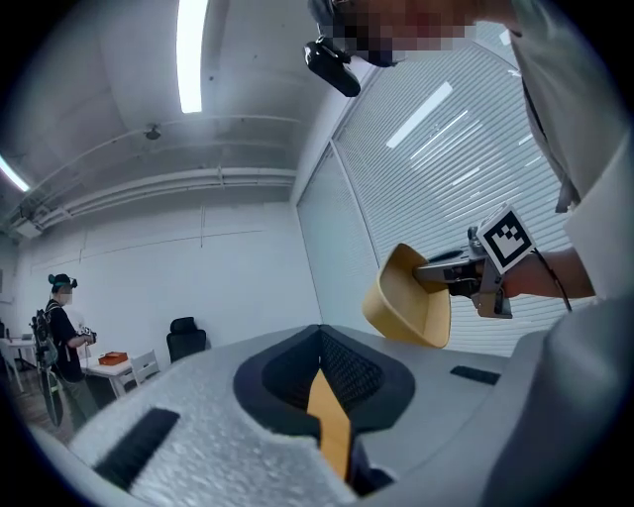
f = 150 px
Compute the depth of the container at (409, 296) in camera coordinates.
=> 22.4 cm
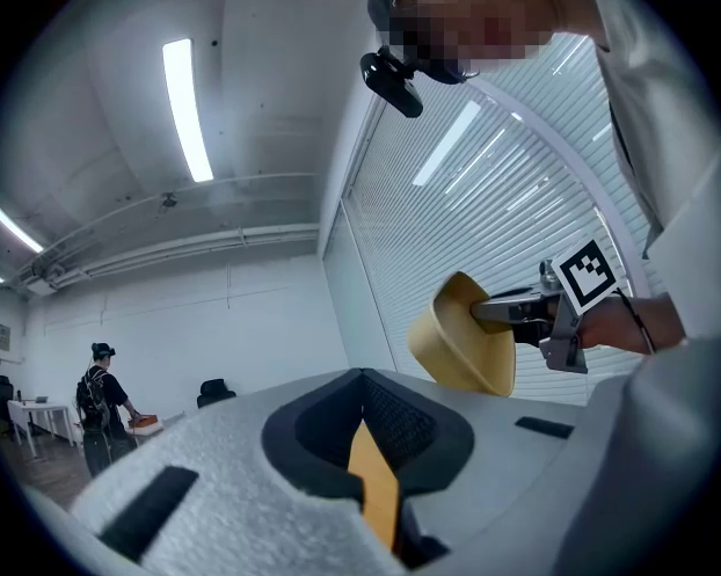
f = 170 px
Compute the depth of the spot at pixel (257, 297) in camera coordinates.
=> 214.9 cm
